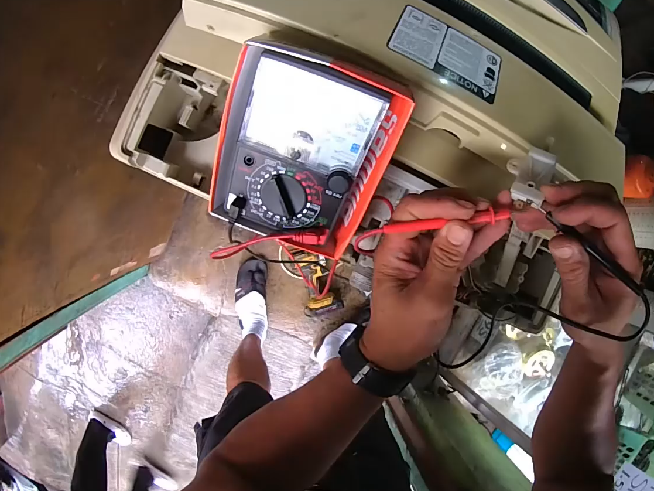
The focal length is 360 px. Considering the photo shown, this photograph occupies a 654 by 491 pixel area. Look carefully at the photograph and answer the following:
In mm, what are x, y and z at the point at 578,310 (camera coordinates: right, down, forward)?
(170, 47, 201)

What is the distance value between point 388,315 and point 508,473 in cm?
68.7

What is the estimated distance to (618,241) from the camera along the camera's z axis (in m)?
0.175

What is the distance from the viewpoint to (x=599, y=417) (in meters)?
0.248

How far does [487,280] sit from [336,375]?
0.628 feet

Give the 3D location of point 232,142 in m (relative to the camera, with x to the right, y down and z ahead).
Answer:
(-0.076, -0.079, 0.268)

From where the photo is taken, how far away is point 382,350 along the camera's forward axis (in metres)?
0.258

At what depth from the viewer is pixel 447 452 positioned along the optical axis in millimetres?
690

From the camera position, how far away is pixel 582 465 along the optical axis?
24.9 centimetres

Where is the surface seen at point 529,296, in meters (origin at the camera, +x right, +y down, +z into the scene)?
(0.224, 0.059, 0.354)

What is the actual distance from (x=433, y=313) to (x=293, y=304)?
3.419 feet

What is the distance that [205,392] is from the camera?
4.435 ft

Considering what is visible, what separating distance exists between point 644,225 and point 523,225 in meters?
1.480

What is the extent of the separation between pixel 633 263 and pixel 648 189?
4.571 feet

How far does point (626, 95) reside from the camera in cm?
114.2

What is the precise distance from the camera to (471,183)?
30.9 cm

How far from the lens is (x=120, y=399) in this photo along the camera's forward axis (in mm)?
1495
